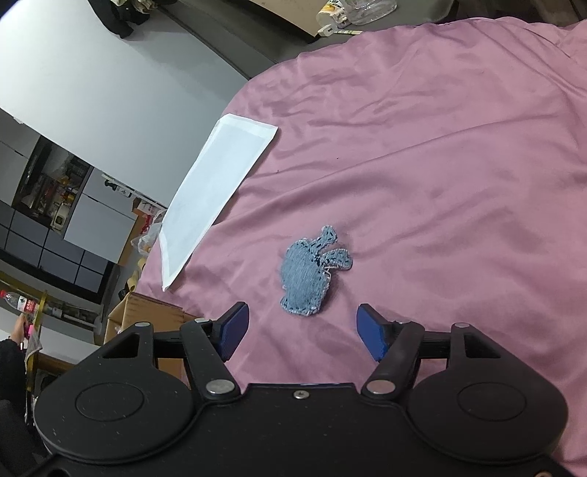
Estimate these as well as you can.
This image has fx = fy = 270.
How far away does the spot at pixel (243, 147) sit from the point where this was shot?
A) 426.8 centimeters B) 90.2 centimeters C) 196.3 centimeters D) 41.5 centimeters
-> D)
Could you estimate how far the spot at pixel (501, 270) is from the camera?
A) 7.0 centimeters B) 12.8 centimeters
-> B)
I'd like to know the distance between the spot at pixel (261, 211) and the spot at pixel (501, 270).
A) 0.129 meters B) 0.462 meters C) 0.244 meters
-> C)
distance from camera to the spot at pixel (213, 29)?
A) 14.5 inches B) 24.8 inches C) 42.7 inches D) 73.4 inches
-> C)
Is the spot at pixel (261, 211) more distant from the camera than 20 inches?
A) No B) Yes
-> A)
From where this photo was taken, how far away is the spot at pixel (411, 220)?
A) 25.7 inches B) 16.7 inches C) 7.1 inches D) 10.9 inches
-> C)
